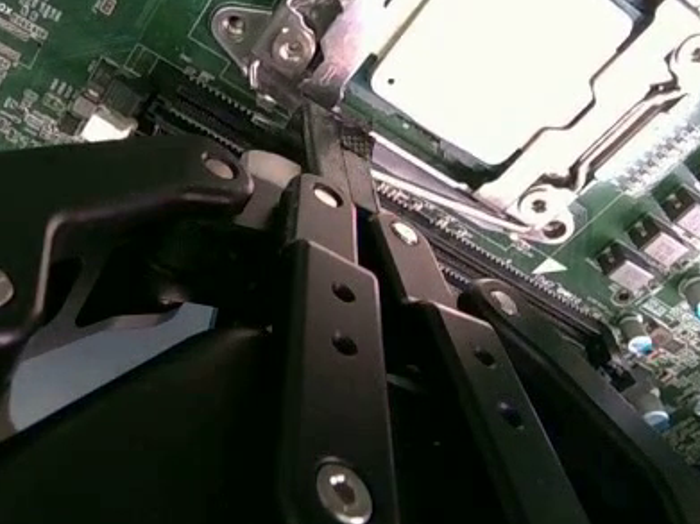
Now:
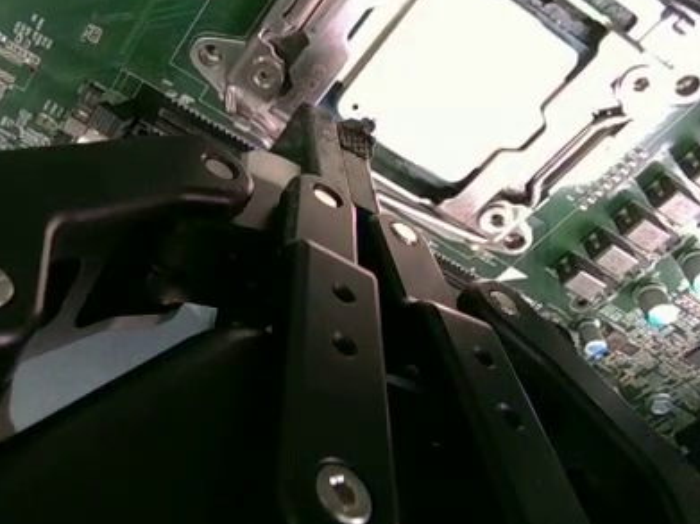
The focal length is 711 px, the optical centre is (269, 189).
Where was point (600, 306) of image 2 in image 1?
[643, 300]
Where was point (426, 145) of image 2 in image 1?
[466, 124]
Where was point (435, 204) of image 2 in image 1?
[473, 190]
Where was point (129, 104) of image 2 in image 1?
[144, 80]
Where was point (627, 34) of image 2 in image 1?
[685, 0]
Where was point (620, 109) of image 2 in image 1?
[674, 83]
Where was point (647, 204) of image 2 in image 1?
[697, 188]
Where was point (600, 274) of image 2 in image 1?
[646, 265]
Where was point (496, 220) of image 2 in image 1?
[538, 206]
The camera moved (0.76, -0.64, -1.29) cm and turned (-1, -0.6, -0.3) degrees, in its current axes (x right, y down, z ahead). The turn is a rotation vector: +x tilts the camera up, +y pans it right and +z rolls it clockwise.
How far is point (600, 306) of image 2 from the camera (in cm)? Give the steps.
In image 1: (643, 300)
Lens distortion: small
Corrected for the turn = (643, 300) rotated by (1, 0.6, 0.3) degrees = (651, 290)
Shift in x = 651 - 600 = 51 px
Pixels from centre = 651 - 269 = 382 px
Depth = (focal length * move right - pixels from centre * move ahead) / shift = (711 * 0.76 - 382 * (-1.29)) / 51 = (540.36 - (-492.78)) / 51 = 1033.14 / 51 = 20.3 cm
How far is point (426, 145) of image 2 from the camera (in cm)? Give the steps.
In image 1: (466, 124)
Lens distortion: small
Corrected for the turn = (466, 124) rotated by (1, 0.6, 0.3) degrees = (475, 112)
Shift in x = 475 - 426 = 49 px
Pixels from centre = 475 - 269 = 206 px
Depth = (focal length * move right - pixels from centre * move ahead) / shift = (711 * 0.76 - 206 * (-1.29)) / 49 = (540.36 - (-265.74)) / 49 = 806.1 / 49 = 16.5 cm
